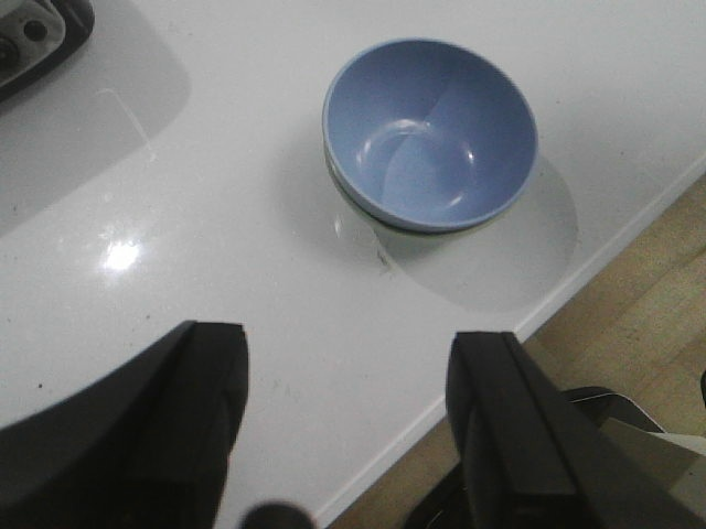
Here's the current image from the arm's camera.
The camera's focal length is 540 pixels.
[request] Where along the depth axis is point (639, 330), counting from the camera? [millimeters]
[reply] About 1138 mm.
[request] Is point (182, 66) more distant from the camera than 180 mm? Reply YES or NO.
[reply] YES.
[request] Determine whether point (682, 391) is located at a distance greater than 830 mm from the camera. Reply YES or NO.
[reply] YES.
